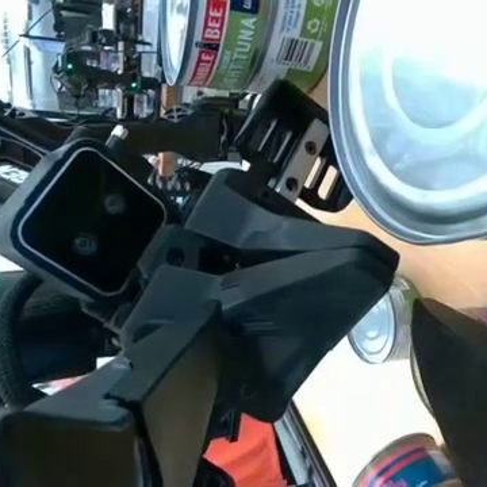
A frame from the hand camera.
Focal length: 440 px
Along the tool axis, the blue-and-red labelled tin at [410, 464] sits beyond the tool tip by 15 centimetres.
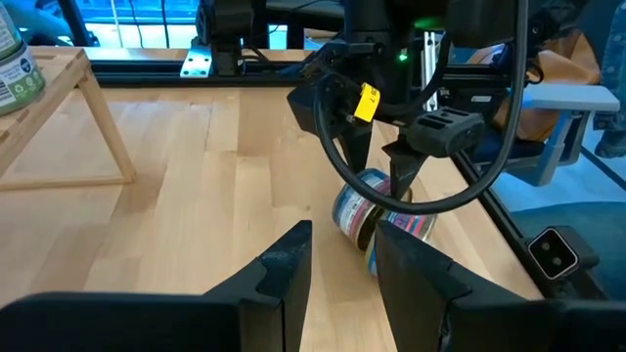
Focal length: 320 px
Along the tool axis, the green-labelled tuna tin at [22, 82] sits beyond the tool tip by 13 centimetres.
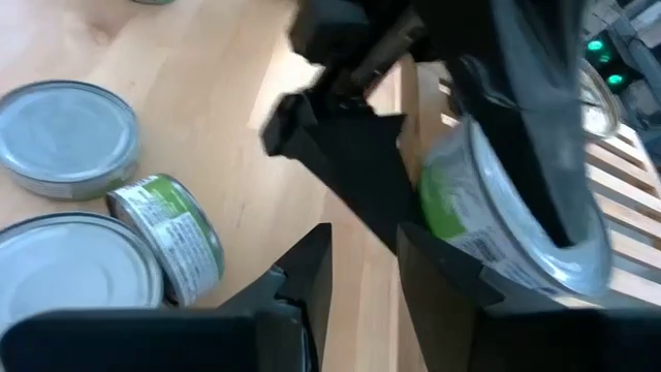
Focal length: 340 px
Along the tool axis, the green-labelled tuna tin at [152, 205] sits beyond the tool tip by 7 centimetres.
